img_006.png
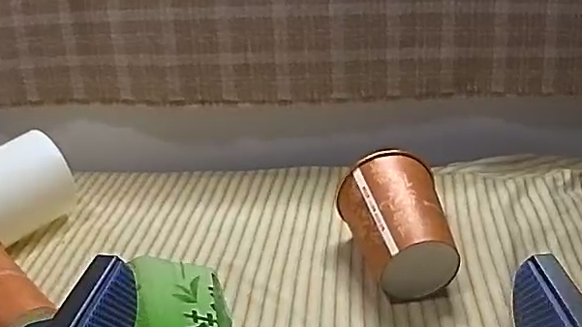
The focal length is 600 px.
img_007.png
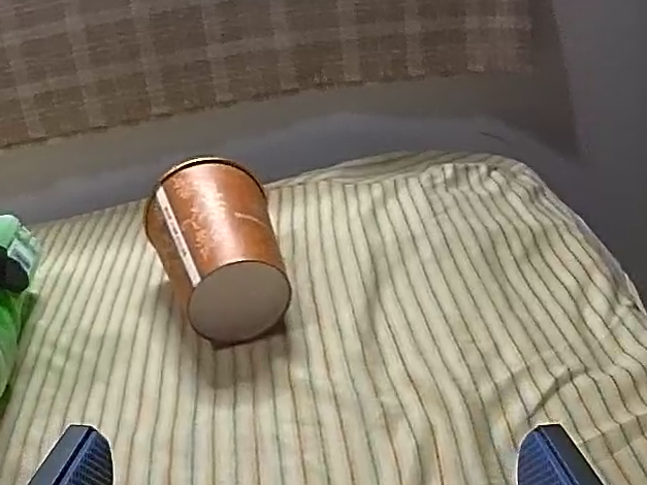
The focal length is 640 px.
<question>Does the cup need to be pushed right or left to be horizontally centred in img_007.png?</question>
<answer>right</answer>
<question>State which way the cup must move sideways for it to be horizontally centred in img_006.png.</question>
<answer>left</answer>
